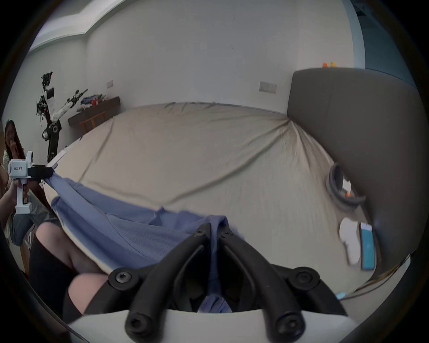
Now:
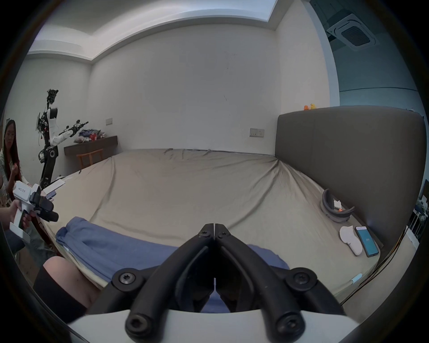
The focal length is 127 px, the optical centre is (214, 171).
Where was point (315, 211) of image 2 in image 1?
[317, 187]
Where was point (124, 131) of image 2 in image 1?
[125, 91]
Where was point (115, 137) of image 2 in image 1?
[117, 98]
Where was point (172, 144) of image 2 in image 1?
[174, 98]
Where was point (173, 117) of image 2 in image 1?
[174, 70]
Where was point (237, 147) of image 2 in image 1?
[244, 101]
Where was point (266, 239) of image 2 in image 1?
[241, 211]
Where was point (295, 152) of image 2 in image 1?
[308, 113]
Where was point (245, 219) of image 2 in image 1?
[223, 182]
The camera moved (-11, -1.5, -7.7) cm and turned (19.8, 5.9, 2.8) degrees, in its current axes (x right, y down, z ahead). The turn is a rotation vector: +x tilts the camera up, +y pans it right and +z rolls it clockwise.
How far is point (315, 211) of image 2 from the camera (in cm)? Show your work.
In image 1: (317, 187)
Lens distortion: too large to triangulate
Depth by eye ≈ 40.8 cm
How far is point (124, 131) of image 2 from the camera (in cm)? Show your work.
In image 1: (125, 91)
Lens distortion: too large to triangulate
Depth by eye ≈ 151.0 cm
